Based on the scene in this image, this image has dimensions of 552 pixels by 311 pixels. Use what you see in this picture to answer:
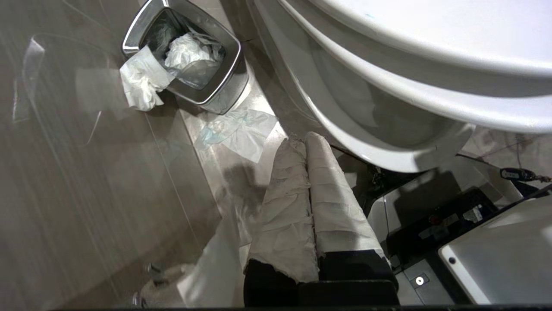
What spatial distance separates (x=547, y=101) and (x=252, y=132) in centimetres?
70.2

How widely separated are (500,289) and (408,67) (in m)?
0.367

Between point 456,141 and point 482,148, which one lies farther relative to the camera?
point 482,148

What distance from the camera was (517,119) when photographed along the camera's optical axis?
24.4cm

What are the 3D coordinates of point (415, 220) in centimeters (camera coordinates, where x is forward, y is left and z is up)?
(66.9, -33.6, -14.0)

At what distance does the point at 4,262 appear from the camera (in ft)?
0.699

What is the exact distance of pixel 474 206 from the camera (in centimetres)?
65.9

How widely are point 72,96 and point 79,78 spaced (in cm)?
4.7

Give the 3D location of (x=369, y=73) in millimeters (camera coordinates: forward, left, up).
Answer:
(281, -95, 90)

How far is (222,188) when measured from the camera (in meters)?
0.894

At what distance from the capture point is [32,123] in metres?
0.285

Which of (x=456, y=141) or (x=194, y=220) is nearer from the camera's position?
(x=456, y=141)

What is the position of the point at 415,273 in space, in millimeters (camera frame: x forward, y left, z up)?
(463, -232, -186)

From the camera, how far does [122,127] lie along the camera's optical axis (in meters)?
0.476

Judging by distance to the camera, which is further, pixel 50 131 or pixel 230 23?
pixel 230 23

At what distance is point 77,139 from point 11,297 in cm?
19.7

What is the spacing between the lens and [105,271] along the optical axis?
1.040 feet

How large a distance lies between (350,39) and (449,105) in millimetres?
114

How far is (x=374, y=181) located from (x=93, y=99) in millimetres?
643

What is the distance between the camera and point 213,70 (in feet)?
2.000

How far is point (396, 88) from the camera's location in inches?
10.71

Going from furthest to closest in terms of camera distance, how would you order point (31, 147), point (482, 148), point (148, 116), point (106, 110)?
1. point (482, 148)
2. point (148, 116)
3. point (106, 110)
4. point (31, 147)

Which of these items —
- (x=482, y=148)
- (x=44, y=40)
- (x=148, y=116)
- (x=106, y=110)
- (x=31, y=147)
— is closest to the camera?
(x=31, y=147)
